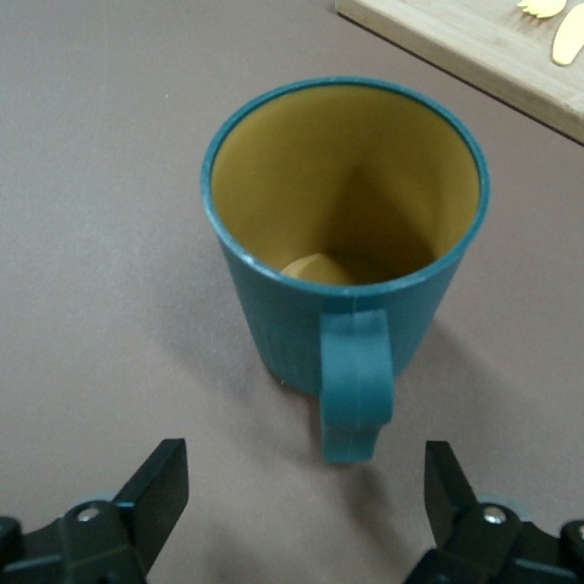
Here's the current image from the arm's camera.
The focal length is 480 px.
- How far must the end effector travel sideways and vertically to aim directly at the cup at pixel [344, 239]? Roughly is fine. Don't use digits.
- right one centimetre, up eight centimetres
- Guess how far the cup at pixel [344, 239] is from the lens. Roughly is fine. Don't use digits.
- twenty-three centimetres
